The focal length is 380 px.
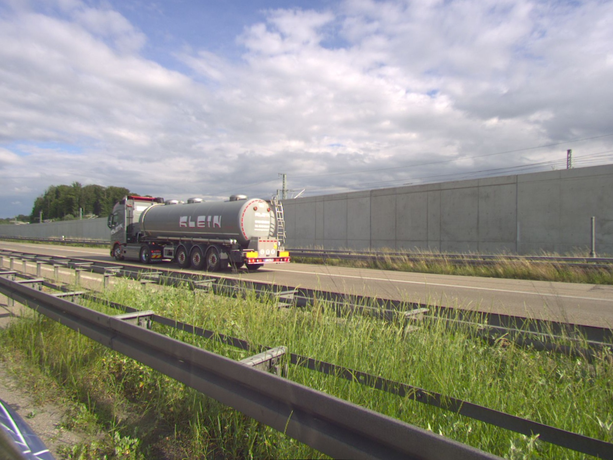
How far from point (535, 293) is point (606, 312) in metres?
3.24

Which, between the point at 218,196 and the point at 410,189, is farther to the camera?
the point at 410,189

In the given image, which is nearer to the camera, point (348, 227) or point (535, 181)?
point (535, 181)

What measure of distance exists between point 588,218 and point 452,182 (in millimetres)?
7513

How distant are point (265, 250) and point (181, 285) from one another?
8.46 m

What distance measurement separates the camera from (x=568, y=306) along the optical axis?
28.6 ft

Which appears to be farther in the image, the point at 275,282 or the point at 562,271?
the point at 562,271

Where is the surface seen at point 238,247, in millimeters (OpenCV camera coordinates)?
(-3361, 854, 19086)

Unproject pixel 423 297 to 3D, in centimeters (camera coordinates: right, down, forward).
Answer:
(309, 172, 1004)

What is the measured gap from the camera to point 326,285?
41.3ft

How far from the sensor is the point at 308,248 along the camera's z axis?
49.7ft

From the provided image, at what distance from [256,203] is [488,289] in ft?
29.5

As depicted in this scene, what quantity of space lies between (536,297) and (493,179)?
14.4 m

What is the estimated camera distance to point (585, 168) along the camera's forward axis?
64.6 ft

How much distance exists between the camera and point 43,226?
7363 cm

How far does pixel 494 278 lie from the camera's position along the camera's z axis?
16528mm

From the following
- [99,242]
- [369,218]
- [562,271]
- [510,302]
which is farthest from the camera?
[99,242]

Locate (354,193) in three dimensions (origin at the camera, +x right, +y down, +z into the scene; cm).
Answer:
(376, -275, 2951)

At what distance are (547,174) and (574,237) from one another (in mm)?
3621

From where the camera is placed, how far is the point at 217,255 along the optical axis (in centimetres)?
1645

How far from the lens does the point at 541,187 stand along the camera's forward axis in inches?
829

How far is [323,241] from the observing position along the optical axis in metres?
31.6

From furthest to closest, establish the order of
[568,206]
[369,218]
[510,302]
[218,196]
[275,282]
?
[369,218] > [568,206] > [218,196] > [275,282] > [510,302]
